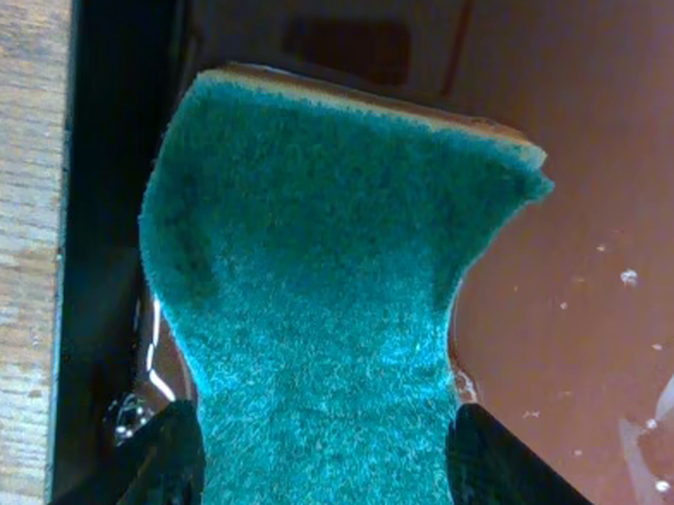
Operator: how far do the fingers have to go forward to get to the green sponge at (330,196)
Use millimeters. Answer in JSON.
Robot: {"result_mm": 24}
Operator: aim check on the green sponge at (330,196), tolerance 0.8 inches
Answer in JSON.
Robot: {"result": false}
